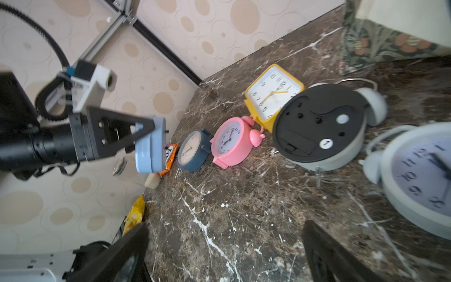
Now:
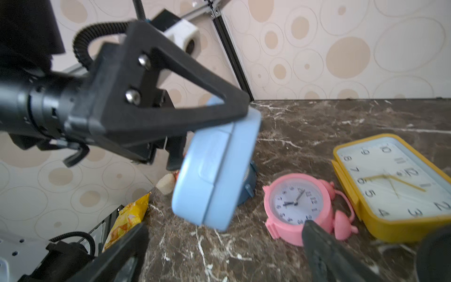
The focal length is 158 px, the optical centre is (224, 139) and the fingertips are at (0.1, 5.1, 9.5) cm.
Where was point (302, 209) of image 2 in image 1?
[233, 140]
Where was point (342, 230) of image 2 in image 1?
[256, 140]
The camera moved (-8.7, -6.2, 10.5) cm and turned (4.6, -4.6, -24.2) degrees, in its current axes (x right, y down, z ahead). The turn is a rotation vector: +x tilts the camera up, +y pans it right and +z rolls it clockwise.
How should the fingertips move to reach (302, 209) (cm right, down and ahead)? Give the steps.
Same point in image 1: (233, 140)
Lens distortion: small
Corrected for the turn = (233, 140) rotated by (-4.6, 4.6, 24.2) degrees = (242, 159)
Parallax in x = 242 - 302 = -60 px
Pixels from centre = 242 - 224 = 18 px
Depth = (focal length × move right - pixels from centre × move ahead) / parallax = (158 × (-8.7) - 18 × 10.5) / (-60) = (-1374.6 - 189) / (-60) = -1563.6 / (-60) = 26.1 cm
Right of the camera ≈ 12.9 cm
Down from the camera ≈ 10.7 cm
From the fingertips = (right, down, depth) - fingertips = (12.9, 10.7, 26.1) - (0.1, 5.1, 9.5) = (12.8, 5.6, 16.6) cm
Between the fingers? no
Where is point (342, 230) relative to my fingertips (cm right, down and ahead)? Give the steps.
Same point in image 1: (256, 140)
Lens distortion: small
Corrected for the turn = (256, 140) rotated by (-4.6, 4.6, 24.2) degrees = (263, 169)
Parallax in x = 263 - 342 = -79 px
Pixels from centre = 263 - 224 = 39 px
Depth = (focal length × move right - pixels from centre × move ahead) / parallax = (158 × (-8.7) - 39 × 10.5) / (-79) = (-1374.6 - 409.5) / (-79) = -1784.1 / (-79) = 22.6 cm
Right of the camera ≈ 16.9 cm
Down from the camera ≈ 12.2 cm
From the fingertips = (right, down, depth) - fingertips = (16.9, 12.2, 22.6) - (0.1, 5.1, 9.5) = (16.8, 7.1, 13.1) cm
Between the fingers? no
